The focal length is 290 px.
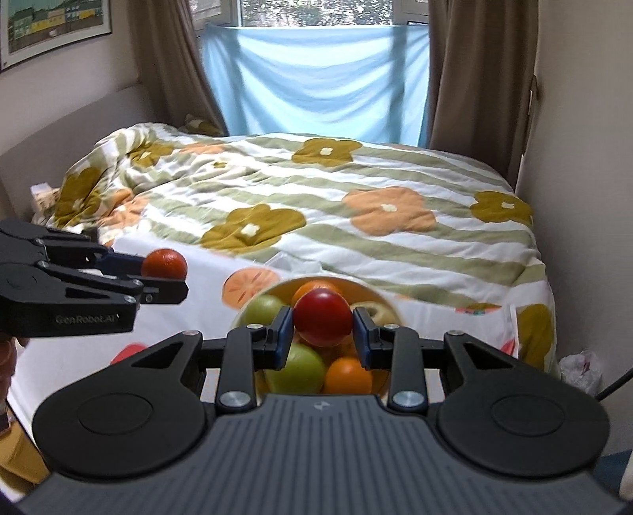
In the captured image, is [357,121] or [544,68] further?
[357,121]

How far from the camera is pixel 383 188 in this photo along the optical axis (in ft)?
3.165

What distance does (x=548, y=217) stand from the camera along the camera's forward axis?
87.4 centimetres

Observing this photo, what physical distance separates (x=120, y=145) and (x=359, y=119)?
3.957 feet

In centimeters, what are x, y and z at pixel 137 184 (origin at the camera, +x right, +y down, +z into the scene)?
(-77.4, -24.8, 106.6)

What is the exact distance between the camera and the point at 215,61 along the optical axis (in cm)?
146.2

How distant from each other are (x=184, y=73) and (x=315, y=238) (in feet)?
4.790

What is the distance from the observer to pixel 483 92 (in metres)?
1.067

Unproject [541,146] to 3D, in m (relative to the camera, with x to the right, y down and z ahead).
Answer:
(0.920, -0.401, 0.917)

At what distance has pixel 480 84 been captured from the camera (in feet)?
3.425

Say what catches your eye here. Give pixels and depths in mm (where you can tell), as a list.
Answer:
- plastic bag (582,368)
- blue sheet (316,79): 1423 mm
- red tomato (323,317): 134 mm
- mandarin (164,263): 193 mm
- striped flower quilt (356,221): 827 mm

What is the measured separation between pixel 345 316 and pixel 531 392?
0.095 meters

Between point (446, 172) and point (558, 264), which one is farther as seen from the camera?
point (446, 172)

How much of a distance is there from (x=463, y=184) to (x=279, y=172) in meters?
0.698

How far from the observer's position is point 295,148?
125.2 cm

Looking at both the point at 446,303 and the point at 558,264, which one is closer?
the point at 446,303

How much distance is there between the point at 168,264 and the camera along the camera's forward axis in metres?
0.194

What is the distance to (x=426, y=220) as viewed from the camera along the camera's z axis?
0.830 m
